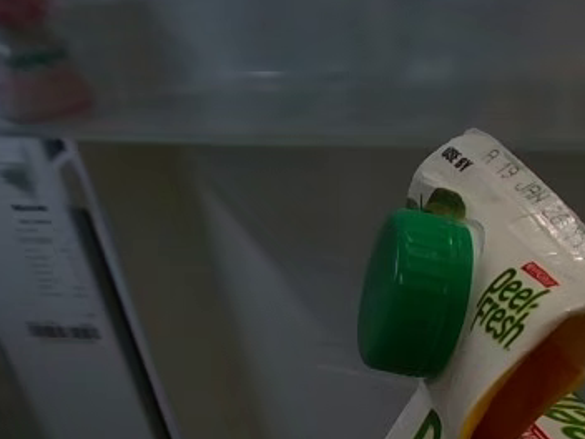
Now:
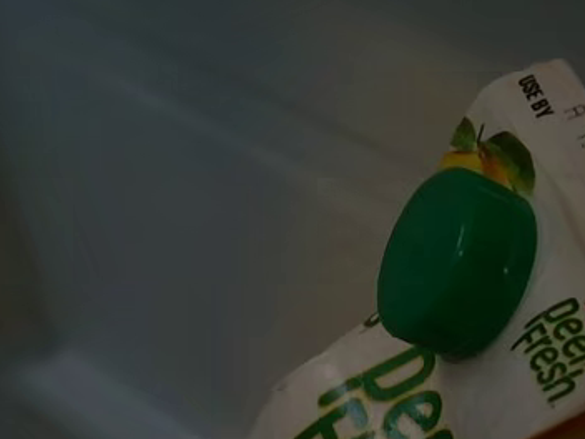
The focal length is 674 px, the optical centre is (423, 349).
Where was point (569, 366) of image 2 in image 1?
moved
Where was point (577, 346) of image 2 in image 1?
moved
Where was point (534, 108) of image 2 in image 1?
moved
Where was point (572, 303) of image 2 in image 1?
moved
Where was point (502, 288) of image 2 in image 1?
moved
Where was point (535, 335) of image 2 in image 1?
moved
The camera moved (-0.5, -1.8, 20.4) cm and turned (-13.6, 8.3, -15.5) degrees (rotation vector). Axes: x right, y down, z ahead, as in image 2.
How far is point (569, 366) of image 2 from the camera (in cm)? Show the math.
Same point in image 1: it moved, so can't triangulate
Depth ≈ 8.2 cm
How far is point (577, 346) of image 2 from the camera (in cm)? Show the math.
Same point in image 1: it moved, so can't triangulate
Depth ≈ 8.2 cm
